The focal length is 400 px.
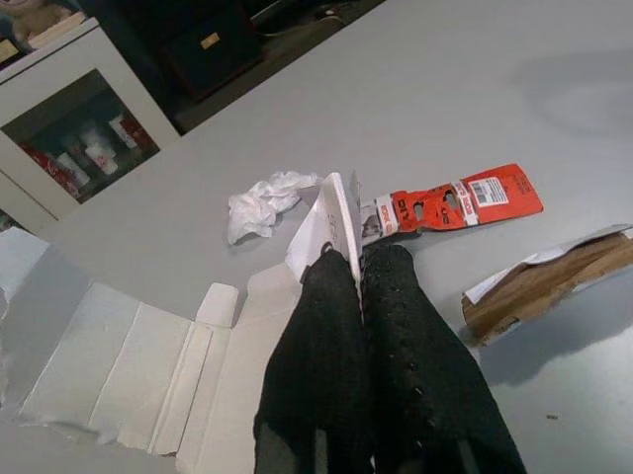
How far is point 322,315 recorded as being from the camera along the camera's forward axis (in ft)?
0.23

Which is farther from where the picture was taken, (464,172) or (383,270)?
(464,172)

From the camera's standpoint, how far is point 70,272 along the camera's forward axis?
166 millimetres

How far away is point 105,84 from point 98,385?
1.01 meters

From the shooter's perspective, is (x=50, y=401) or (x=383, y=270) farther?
(x=50, y=401)

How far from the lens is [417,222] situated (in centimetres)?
26.6

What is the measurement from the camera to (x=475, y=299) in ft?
0.66

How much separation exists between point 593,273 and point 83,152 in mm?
1144

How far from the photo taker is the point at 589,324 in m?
0.18

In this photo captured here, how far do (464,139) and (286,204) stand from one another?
0.16m

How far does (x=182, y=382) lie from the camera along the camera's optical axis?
191mm

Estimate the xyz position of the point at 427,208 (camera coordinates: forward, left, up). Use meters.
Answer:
(0.268, -0.070, 0.021)

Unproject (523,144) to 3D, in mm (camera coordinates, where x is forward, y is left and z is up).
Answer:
(289, -145, 69)

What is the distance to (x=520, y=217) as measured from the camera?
24.5cm

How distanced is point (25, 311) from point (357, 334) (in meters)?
0.14

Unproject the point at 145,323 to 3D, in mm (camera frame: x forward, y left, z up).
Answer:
(190, 83, -39)

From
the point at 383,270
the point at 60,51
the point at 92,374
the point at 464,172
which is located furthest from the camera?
the point at 60,51

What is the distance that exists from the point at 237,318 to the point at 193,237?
16.6 cm

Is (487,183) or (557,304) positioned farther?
(487,183)

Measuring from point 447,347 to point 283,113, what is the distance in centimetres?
49.6

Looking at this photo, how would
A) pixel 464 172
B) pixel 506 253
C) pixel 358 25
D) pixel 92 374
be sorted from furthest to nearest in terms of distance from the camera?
1. pixel 358 25
2. pixel 464 172
3. pixel 506 253
4. pixel 92 374

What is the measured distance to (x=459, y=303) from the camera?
0.22 meters

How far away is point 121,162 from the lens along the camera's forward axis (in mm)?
1072
